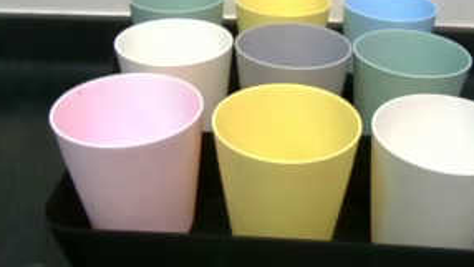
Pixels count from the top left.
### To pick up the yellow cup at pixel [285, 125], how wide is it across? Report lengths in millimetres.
65mm

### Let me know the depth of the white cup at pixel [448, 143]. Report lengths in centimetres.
29.9cm

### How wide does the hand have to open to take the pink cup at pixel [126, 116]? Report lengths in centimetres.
6.6cm

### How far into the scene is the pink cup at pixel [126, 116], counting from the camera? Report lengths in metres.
0.304m

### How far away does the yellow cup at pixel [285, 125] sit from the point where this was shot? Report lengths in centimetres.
30.4cm

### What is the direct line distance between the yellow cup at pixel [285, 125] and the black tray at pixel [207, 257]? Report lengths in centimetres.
8.5cm

